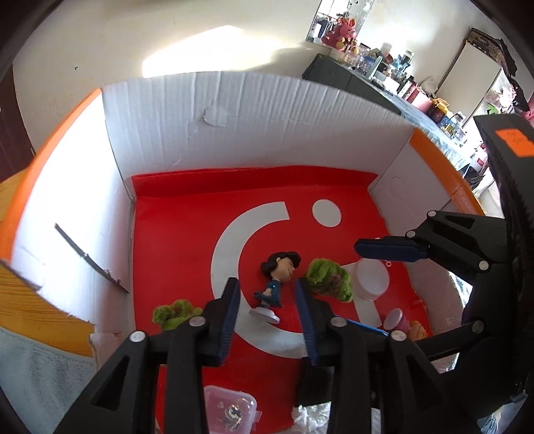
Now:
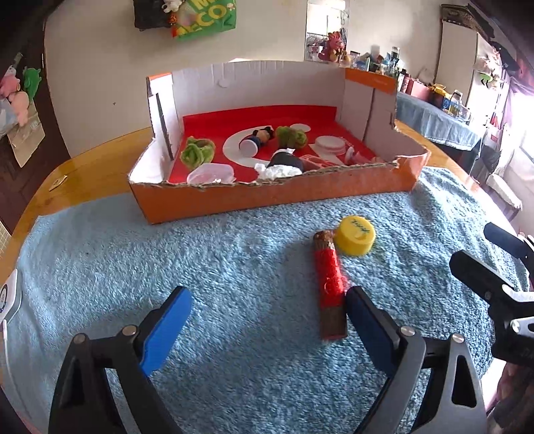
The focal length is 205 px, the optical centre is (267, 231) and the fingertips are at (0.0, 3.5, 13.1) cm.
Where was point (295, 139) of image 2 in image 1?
[339, 294]
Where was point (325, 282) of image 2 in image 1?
out of view
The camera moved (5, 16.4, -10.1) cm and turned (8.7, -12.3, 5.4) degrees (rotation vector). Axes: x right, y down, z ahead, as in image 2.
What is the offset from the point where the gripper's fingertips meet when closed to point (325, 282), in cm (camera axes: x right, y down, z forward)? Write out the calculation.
In image 1: out of view, so can't triangulate
Estimated depth ≈ 11.4 cm
Right of the camera ≈ 3.4 cm
Down from the camera ≈ 3.0 cm
Offset = (right, down, depth) − fingertips = (3.4, 3.0, 11.4) − (0.0, 3.5, 13.1) = (3.4, -0.5, -1.7) cm
Between the fingers? maybe
